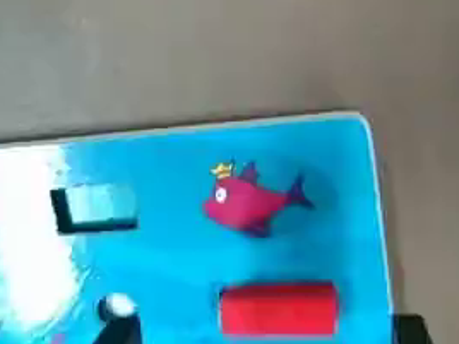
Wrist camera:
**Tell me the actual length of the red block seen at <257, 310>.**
33 mm

